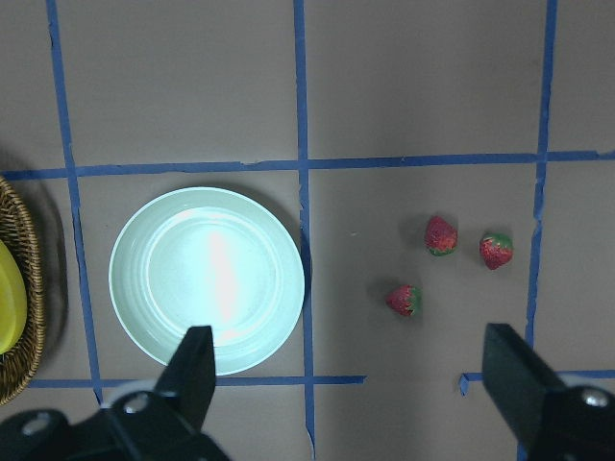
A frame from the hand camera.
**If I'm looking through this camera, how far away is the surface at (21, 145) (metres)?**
0.448

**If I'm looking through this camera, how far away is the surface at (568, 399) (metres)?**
0.100

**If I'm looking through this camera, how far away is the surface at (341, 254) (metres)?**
0.466

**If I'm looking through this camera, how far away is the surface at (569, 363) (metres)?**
0.488

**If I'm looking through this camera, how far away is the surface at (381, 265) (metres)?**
0.468

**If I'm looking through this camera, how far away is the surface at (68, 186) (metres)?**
0.456

